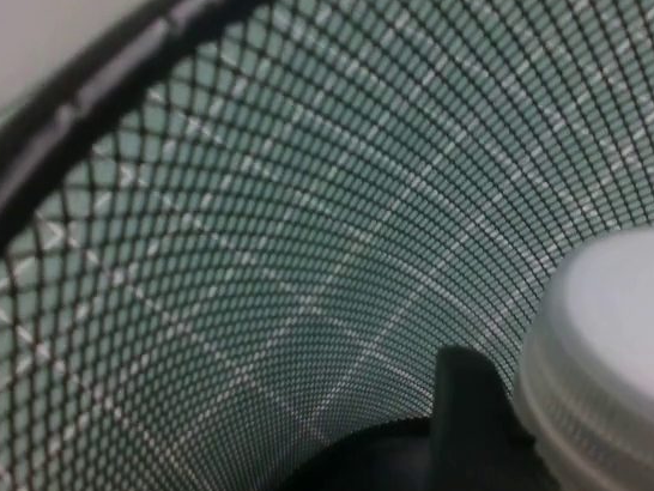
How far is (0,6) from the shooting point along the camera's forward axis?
1.084ft

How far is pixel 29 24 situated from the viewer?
1.117 feet

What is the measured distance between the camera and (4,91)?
0.346 m

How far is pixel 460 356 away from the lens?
0.375 feet

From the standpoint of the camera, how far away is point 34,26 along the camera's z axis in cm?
34.2

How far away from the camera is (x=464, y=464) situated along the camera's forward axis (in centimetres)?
7.9

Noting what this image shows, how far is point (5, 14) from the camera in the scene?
13.11 inches

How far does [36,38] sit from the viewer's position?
0.345 metres
